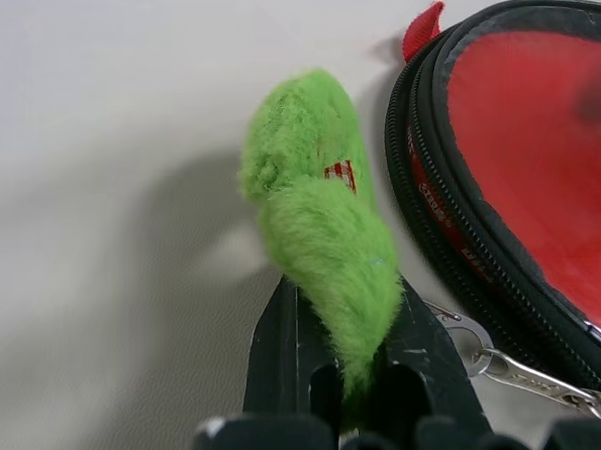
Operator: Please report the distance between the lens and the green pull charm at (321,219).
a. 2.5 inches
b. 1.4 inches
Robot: a.
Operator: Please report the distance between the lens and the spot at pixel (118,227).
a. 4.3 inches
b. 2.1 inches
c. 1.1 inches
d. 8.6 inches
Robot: a.
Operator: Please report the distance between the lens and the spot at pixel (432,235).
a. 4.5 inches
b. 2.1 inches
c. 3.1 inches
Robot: a.
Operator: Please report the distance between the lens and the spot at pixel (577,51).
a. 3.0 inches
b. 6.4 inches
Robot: b.
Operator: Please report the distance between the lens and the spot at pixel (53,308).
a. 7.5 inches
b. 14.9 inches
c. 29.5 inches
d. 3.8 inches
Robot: d.
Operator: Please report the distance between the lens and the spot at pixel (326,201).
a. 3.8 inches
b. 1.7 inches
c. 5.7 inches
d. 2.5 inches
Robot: d.
